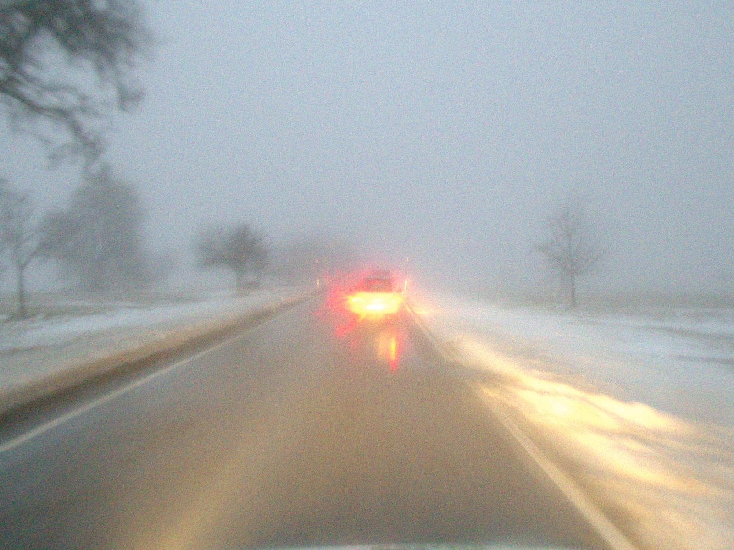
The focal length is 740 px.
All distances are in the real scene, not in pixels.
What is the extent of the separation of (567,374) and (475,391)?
1.75 metres

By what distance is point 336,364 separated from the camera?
12542 mm

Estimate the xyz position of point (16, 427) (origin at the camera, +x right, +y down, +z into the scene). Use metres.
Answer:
(-3.51, 1.46, 7.56)

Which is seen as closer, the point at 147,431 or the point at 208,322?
the point at 147,431

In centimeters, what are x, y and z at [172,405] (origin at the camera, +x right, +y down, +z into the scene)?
(-221, 142, 852)

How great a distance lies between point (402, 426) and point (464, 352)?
7850mm

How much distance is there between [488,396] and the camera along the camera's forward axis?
30.5 ft

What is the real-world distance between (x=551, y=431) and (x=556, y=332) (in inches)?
602

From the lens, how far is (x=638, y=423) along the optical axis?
7.52 metres

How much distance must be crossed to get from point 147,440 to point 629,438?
440 centimetres

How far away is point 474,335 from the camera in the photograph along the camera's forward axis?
17.8m

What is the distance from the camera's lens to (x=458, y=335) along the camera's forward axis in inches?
726

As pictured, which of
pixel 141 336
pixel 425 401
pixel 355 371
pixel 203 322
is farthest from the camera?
pixel 203 322

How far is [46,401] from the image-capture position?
8925 millimetres

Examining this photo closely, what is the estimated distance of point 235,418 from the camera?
790 cm

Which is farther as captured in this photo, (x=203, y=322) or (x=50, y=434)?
(x=203, y=322)

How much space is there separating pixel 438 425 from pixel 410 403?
1290 mm

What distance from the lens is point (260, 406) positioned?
840cm

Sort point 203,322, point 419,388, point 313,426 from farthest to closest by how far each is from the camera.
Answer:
point 203,322 → point 419,388 → point 313,426

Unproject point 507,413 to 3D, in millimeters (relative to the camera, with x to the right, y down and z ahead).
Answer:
(1560, 1469, 8183)

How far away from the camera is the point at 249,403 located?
878 centimetres

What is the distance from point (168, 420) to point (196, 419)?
0.28 meters

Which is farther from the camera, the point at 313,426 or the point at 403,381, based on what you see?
the point at 403,381
